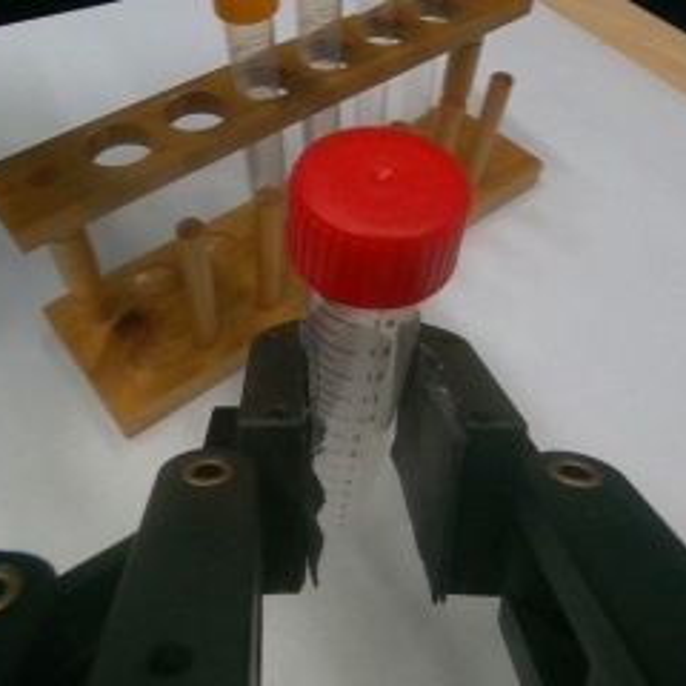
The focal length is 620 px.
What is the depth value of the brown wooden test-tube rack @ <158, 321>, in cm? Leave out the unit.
25
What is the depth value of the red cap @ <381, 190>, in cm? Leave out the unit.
6
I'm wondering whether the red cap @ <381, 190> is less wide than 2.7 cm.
yes
